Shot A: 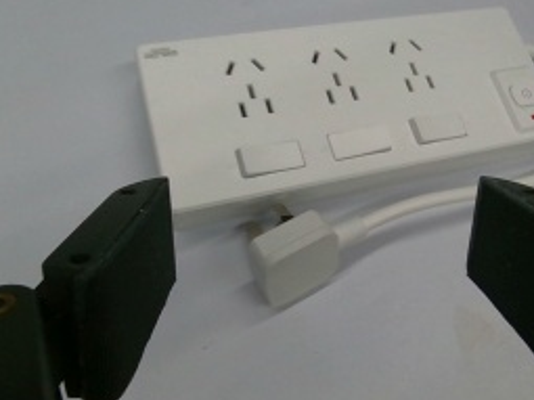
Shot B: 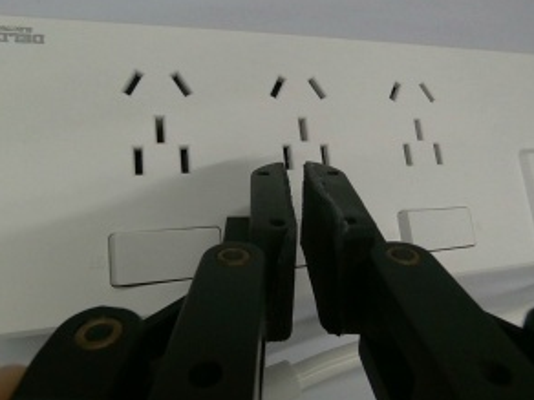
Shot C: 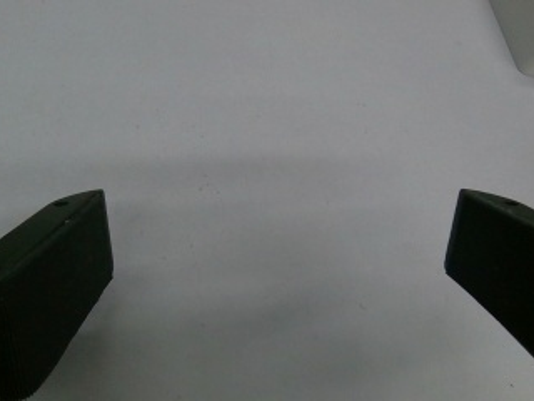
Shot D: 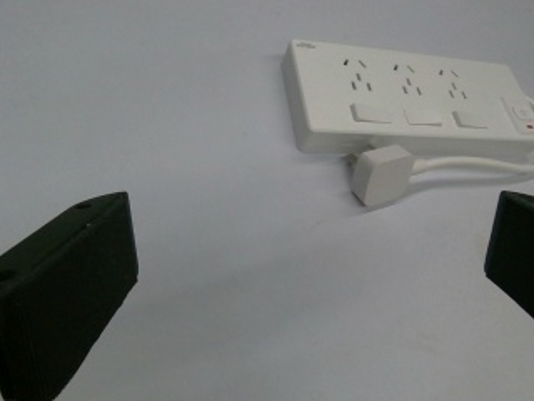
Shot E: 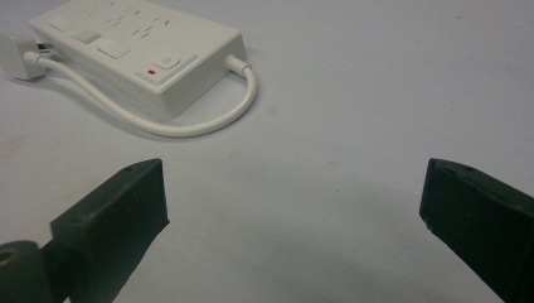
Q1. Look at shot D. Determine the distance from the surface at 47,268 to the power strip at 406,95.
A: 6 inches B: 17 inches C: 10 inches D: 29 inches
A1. C

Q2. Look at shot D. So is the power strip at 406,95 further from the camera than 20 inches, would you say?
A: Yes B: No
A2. B

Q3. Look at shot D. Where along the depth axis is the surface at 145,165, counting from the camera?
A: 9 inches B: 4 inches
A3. A

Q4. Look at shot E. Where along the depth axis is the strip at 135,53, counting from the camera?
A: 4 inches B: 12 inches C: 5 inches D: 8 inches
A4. D

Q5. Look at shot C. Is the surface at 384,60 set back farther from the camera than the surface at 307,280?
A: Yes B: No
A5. A

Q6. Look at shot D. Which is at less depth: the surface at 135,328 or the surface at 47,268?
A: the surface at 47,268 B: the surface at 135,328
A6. A

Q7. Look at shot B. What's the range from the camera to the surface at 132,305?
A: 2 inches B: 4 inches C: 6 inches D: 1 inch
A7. B

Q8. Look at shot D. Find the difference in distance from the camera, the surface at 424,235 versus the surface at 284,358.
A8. 2 inches

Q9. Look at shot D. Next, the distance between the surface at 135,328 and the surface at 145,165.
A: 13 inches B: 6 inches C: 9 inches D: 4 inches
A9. D

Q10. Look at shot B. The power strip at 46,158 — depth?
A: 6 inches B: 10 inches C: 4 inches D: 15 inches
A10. C

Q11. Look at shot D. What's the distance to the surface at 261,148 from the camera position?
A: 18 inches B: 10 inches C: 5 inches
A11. B

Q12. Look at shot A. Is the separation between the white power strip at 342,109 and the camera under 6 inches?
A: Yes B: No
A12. B

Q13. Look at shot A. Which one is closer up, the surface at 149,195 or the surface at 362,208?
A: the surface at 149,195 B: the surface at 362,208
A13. A

